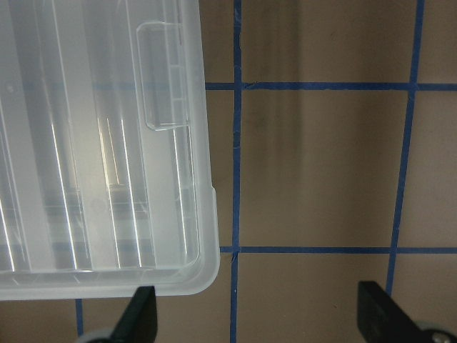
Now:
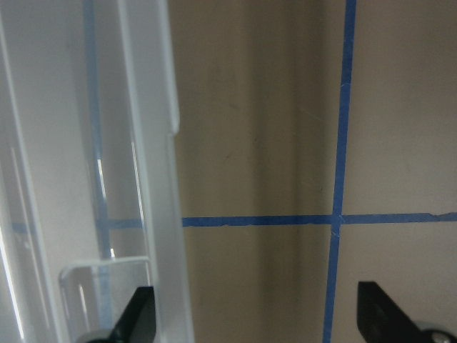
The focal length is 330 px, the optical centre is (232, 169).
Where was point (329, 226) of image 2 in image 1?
[406, 92]
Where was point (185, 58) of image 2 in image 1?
out of view
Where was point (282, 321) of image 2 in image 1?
[366, 171]
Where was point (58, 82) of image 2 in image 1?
out of view
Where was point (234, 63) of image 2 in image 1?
out of view
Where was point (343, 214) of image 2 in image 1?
[418, 82]
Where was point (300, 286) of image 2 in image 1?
[382, 142]
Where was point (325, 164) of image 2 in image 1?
[405, 41]
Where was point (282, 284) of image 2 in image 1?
[367, 140]
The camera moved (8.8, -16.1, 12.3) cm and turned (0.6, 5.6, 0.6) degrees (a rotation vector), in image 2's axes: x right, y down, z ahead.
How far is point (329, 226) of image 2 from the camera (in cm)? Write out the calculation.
Match in image 1: (406, 92)
Lens distortion: small
Corrected for the turn = (406, 92) rotated by (-0.6, -5.6, -0.6) degrees = (366, 97)
Shift in y = 97 - 226 = -129 px
Pixels from centre = 97 - 169 = -72 px
Depth = (focal length · move down - pixels from centre · move ahead) / shift = (330 · (-16.1) - (-72) · 12.3) / (-129) = (-5313 - (-885.6)) / (-129) = -4427.4 / (-129) = 34.3 cm
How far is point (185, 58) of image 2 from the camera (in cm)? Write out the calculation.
Match in image 1: out of view, so can't triangulate
Depth ≈ 30.0 cm
